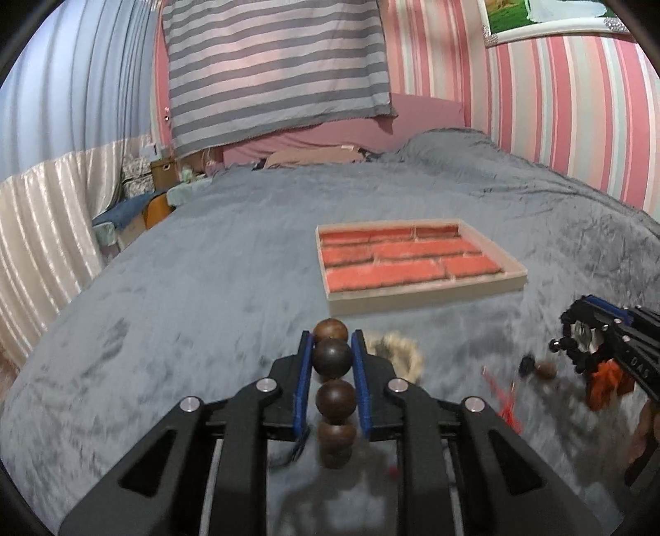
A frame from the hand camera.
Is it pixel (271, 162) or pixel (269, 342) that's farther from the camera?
Pixel (271, 162).
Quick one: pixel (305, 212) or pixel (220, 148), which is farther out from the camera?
Pixel (220, 148).
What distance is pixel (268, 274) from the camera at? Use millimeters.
About 427 millimetres.
